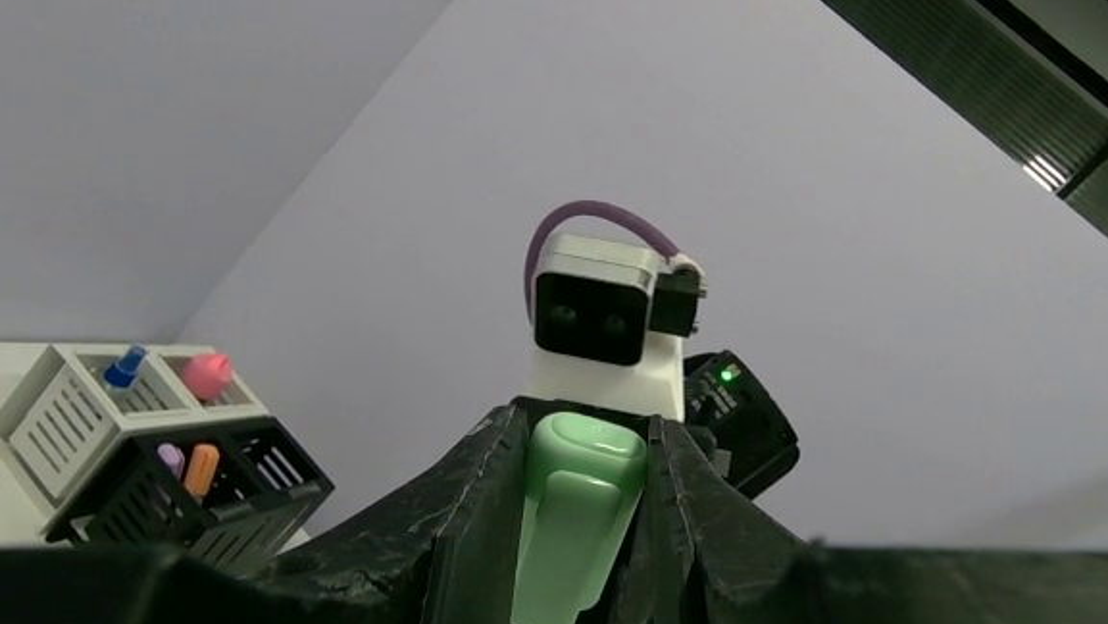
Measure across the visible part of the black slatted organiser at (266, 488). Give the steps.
Actual size ≈ 19.8 cm
Edges: (101, 469), (317, 507)
Size in pixels = sqrt((317 - 101)^2 + (507 - 469)^2) = 219 px
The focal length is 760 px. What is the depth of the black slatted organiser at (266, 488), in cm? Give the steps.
Distance from the camera = focal length * actual size / size in pixels = 760 * 19.8 / 219 = 68.7 cm
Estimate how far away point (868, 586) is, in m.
0.033
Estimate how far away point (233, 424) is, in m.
0.744
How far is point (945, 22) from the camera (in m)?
2.324
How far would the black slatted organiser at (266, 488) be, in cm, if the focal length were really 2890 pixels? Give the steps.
Distance from the camera = focal length * actual size / size in pixels = 2890 * 19.8 / 219 = 261.3 cm
